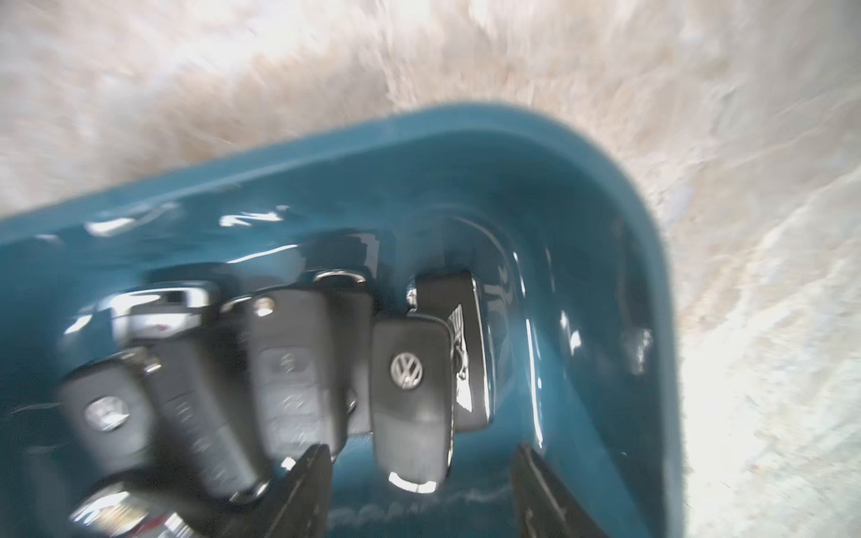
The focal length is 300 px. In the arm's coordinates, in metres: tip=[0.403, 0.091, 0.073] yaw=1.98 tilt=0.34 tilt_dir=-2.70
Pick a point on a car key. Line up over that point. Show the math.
Car key: at (410, 396)
Spot straight below the gripper: (422, 414)
Gap right in the picture ≈ -0.004 m
Gap up in the picture ≈ 0.005 m
Picture right, in the arm's axes = (cos(yaw), sin(yaw)) = (cos(1.98), sin(1.98)) = (-0.398, 0.917)
Picture up, in the arm's axes = (-sin(yaw), cos(yaw)) = (-0.917, -0.398)
Move = gap right * picture right + gap up * picture up = -0.004 * (-0.398, 0.917) + 0.005 * (-0.917, -0.398) = (-0.003, -0.006) m
Goal = tip + move = (0.403, 0.091) + (-0.003, -0.006) = (0.400, 0.085) m
Length of the move = sqrt((-0.003)^2 + (-0.006)^2) = 0.007 m
Already lined up (within 0.02 m)? 0.007 < 0.02, so yes
